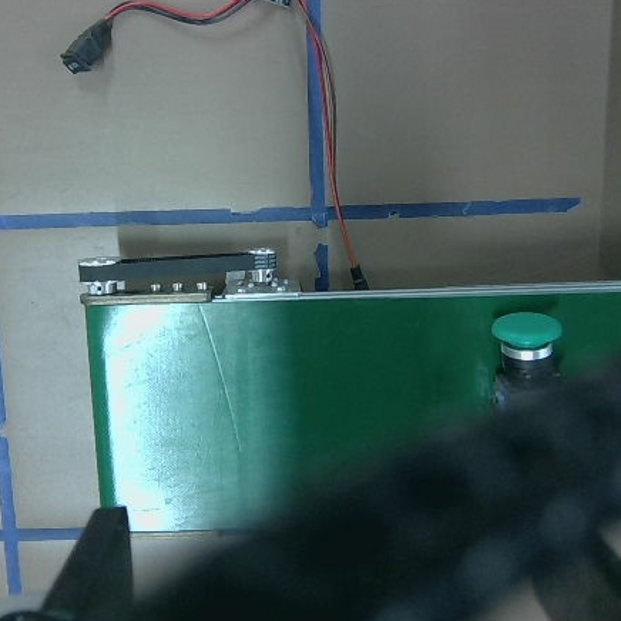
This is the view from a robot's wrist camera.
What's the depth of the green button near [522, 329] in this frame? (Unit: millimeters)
392mm.

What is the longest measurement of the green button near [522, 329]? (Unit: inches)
1.6in.

